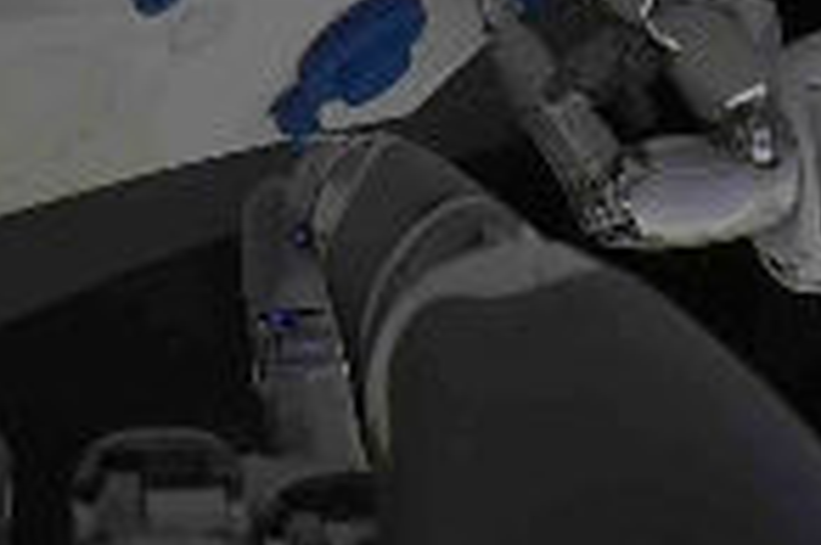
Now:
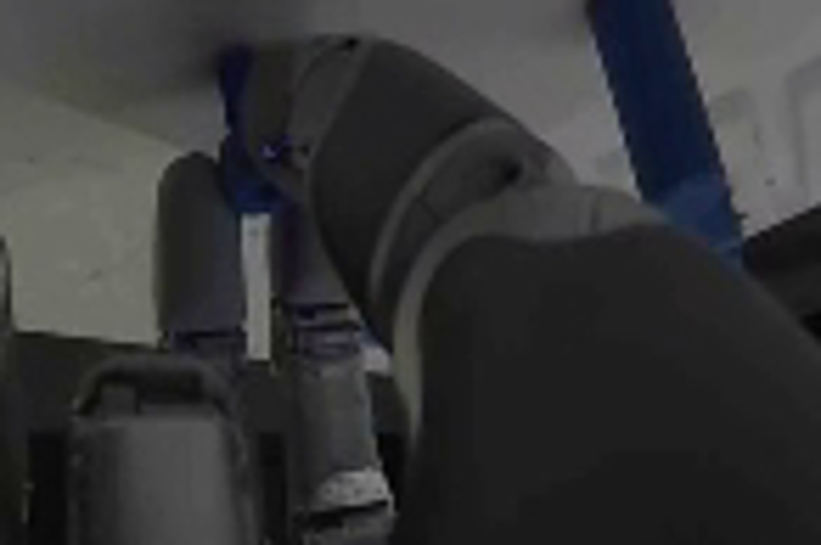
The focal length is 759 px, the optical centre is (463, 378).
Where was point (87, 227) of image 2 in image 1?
[67, 96]
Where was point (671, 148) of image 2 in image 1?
out of view
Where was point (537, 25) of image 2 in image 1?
out of view
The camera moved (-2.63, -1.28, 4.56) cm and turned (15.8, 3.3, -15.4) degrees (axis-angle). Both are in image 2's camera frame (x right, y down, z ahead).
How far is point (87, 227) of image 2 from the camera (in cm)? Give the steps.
In image 1: (67, 96)
Lens distortion: too large to triangulate
Estimated depth ≈ 17.0 cm
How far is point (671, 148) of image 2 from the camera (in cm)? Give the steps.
In image 1: out of view, so can't triangulate
Estimated depth ≈ 12.3 cm
